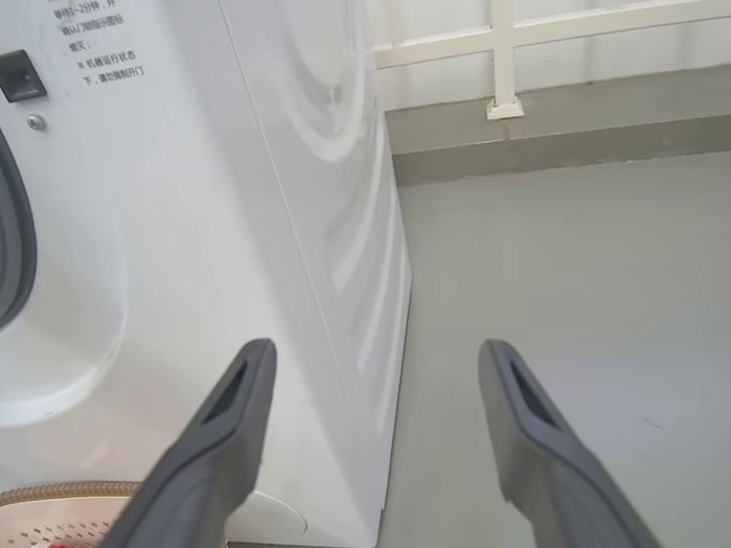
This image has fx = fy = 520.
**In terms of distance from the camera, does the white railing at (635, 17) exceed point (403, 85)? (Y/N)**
N

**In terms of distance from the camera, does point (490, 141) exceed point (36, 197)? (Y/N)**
Y

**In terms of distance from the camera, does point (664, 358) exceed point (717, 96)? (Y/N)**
N

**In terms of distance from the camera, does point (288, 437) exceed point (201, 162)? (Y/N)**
Y

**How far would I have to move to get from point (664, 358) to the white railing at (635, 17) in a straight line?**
~76.3 cm

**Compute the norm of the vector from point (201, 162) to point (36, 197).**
~12.5 cm

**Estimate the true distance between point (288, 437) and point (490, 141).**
~84.7 cm

